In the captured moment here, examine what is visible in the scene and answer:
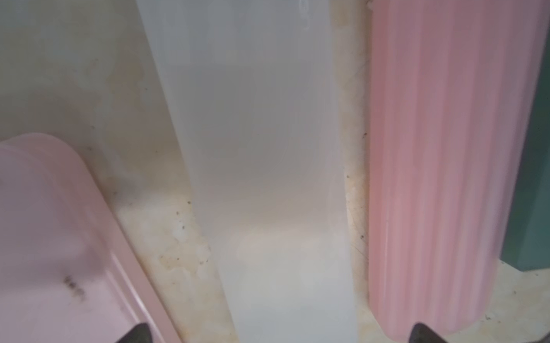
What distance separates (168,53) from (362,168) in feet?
0.371

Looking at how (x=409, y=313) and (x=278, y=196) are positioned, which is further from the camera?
(x=409, y=313)

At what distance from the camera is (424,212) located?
0.508 feet

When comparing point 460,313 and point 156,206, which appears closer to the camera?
point 156,206

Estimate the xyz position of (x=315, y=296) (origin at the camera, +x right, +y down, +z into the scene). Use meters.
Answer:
(0.026, 0.076, 0.164)

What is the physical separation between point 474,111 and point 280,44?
10.8 centimetres

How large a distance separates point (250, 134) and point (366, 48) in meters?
0.069

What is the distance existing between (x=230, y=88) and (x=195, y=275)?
102 millimetres

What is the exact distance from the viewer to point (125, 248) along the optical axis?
0.436 feet

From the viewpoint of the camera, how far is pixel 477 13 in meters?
0.126

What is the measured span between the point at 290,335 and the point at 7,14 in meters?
0.210

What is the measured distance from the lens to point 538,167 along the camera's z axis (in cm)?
14.4

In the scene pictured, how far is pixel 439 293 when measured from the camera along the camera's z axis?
172mm

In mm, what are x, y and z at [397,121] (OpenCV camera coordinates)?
(64, -24, 138)

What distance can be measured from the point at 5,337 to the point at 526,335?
35.2cm

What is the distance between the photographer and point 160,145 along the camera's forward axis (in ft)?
0.419

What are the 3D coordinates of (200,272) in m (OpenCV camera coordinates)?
(-0.044, 0.057, 0.151)

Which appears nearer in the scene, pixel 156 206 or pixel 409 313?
pixel 156 206

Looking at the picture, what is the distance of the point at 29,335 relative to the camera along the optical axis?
115 mm

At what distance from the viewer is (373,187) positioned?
0.151 meters

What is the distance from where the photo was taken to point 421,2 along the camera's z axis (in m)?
0.122
